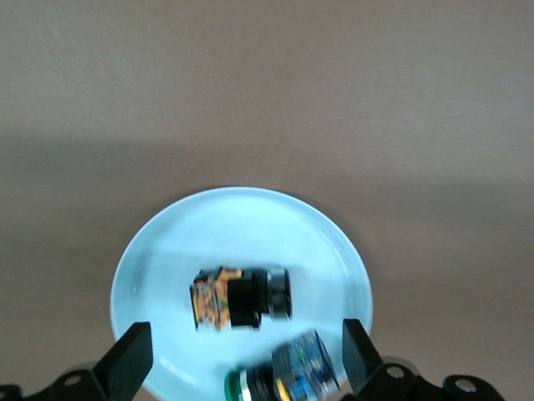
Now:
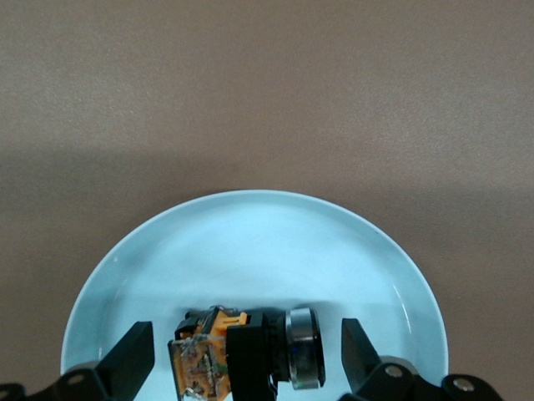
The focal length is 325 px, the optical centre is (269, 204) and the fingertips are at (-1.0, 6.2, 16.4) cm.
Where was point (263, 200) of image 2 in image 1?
[247, 194]
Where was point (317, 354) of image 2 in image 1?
[287, 298]
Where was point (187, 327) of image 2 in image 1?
[201, 278]
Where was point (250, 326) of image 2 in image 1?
[244, 279]
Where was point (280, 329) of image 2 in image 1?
[264, 281]
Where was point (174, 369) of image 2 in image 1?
[193, 304]
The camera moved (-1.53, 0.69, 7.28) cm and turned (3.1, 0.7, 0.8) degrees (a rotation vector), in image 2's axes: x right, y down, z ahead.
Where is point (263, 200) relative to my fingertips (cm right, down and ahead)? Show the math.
Same point in image 1: (247, 194)
Lens distortion: small
Without the rotation = (247, 194) rotated by (-3.1, -0.7, -0.8) degrees = (243, 212)
Disparity in x = 243 - 263 = -20 px
Pixels from centre = 243 - 269 = -26 px
Depth = (focal length · move right - pixels from centre · move ahead) / disparity = (325 · (-1.53) - (-26) · 7.28) / (-20) = (-497.25 - (-189.28)) / (-20) = -307.97 / (-20) = 15.4 cm
Right of the camera = (x - centre x) · depth / focal length = (263 - 269) · 15.4 / 325 = -0.3 cm
Down from the camera = (y - centre y) · depth / focal length = (200 - 204) · 15.4 / 325 = -0.2 cm
From the fingertips = (right, down, depth) - fingertips = (-0.3, -0.2, 15.4) - (-1.0, 6.2, 16.4) = (0.7, -6.4, -1.0) cm
Between the fingers? no
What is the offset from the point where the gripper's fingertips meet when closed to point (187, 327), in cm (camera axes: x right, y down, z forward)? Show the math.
Same point in image 1: (201, 278)
Lens distortion: small
Without the rotation = (201, 278) rotated by (-3.1, -0.7, -0.8) degrees = (197, 298)
Disparity in y = 298 - 327 = -29 px
Pixels from centre = 298 - 204 = 94 px
Depth = (focal length · move down - pixels from centre · move ahead) / disparity = (325 · 0.69 - 94 · 7.28) / (-29) = (224.25 - 684.32) / (-29) = -460.07 / (-29) = 15.9 cm
Right of the camera = (x - centre x) · depth / focal length = (187 - 269) · 15.9 / 325 = -4.0 cm
Down from the camera = (y - centre y) · depth / focal length = (327 - 204) · 15.9 / 325 = 6.0 cm
From the fingertips = (right, down, depth) - fingertips = (-4.0, 6.0, 15.9) - (-1.0, 6.2, 16.4) = (-3.0, -0.2, -0.5) cm
Between the fingers? maybe
